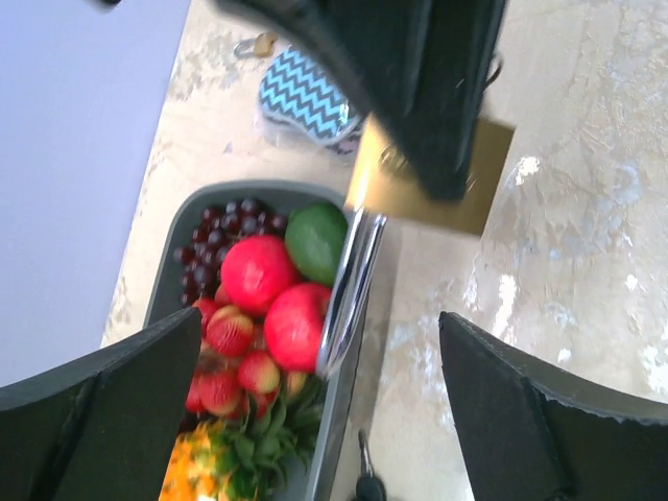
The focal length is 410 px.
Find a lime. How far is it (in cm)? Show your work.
Pixel: (316, 230)
Opposite edges: (305, 275), (324, 202)
Apparent size = √((324 - 305)² + (275 - 202)²) = 75 px
Physical size ≈ 6.8 cm
Depth = focal length × physical size / apparent size = 410 × 6.8 / 75 = 37.2 cm
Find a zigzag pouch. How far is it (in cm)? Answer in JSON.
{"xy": [300, 99], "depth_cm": 41.1}
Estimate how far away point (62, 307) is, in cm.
55.3
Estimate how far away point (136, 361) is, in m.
0.100
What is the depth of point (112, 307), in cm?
60.2
